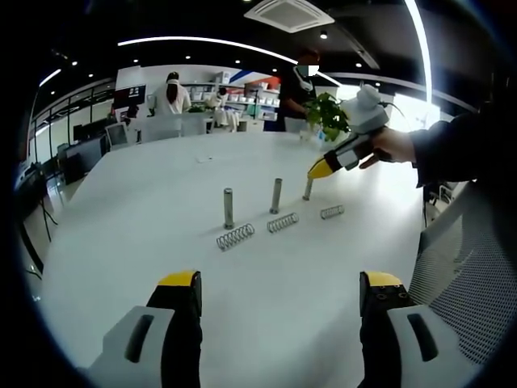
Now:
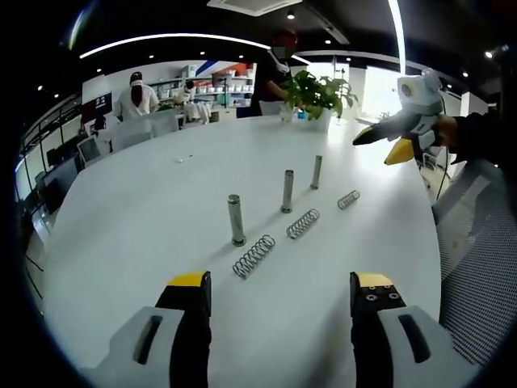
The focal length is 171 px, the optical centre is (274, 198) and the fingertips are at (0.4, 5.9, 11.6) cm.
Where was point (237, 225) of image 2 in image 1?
[228, 213]
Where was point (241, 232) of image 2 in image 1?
[230, 218]
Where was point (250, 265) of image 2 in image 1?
[230, 242]
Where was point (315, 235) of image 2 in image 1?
[292, 234]
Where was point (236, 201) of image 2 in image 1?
[229, 192]
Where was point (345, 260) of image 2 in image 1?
[314, 260]
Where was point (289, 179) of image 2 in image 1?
[278, 186]
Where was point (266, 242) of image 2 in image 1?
[247, 229]
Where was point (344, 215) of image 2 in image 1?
[324, 223]
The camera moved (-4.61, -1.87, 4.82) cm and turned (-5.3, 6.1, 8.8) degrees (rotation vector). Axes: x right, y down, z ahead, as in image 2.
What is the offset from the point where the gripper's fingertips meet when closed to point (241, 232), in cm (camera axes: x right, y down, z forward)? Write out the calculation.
Match in image 1: (230, 218)
Lens distortion: small
With the camera's turn undone = (230, 218) rotated by (5.3, -6.1, -8.8) degrees = (213, 211)
Disparity in x = 213 - 241 = -28 px
Pixels from centre = 213 - 274 = -61 px
Depth = (focal length × move right - pixels from centre × move ahead) / disparity = (171 × (-4.61) - (-61) × 4.82) / (-28) = (-788.31 - (-294.02)) / (-28) = -494.29 / (-28) = 17.7 cm
Right of the camera = (x - centre x) × depth / focal length = (241 - 274) × 17.7 / 171 = -3.4 cm
Down from the camera = (y - centre y) × depth / focal length = (232 - 198) × 17.7 / 171 = 3.5 cm
From the fingertips = (right, down, depth) - fingertips = (-3.4, 3.5, 17.7) - (0.4, 5.9, 11.6) = (-3.8, -2.4, 6.1) cm
Would closing now pinch that exact spot? no
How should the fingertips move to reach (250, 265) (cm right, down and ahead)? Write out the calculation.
Match in image 1: (230, 242)
Lens distortion: small
With the camera's turn undone = (230, 242) rotated by (5.3, -6.1, -8.8) degrees = (217, 234)
Disparity in x = 217 - 250 = -33 px
Pixels from centre = 217 - 274 = -57 px
Depth = (focal length × move right - pixels from centre × move ahead) / disparity = (171 × (-4.61) - (-57) × 4.82) / (-33) = (-788.31 - (-274.74)) / (-33) = -513.57 / (-33) = 15.6 cm
Right of the camera ≈ -2.3 cm
Down from the camera ≈ 6.5 cm
From the fingertips = (right, down, depth) - fingertips = (-2.3, 6.5, 15.6) - (0.4, 5.9, 11.6) = (-2.7, 0.6, 4.0) cm
Would closing now pinch that exact spot? no
